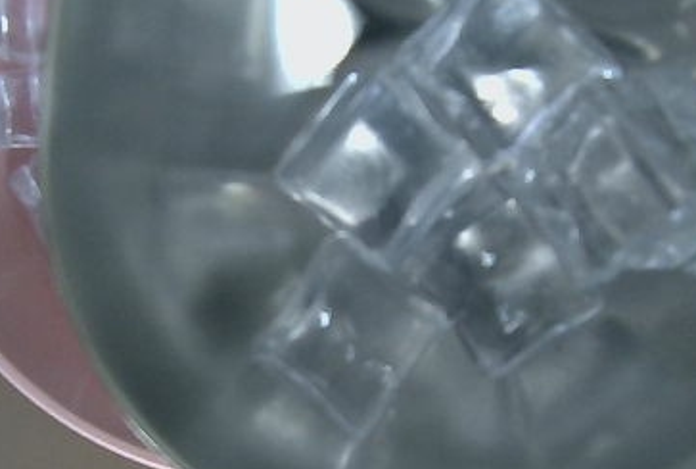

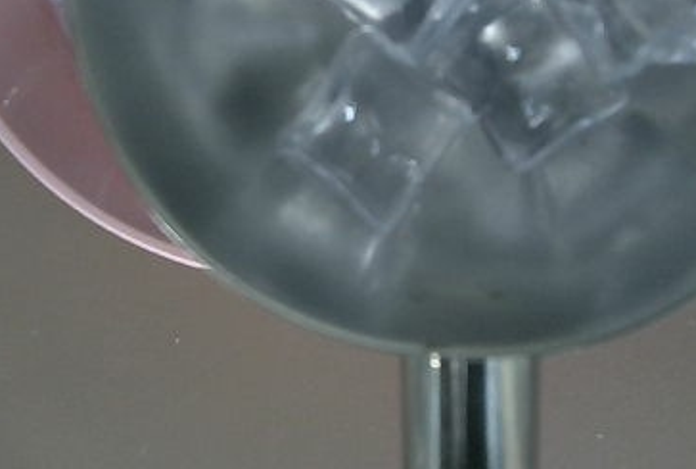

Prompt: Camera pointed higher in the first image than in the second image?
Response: Yes

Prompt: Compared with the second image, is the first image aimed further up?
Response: Yes

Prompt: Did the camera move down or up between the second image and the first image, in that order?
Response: Up

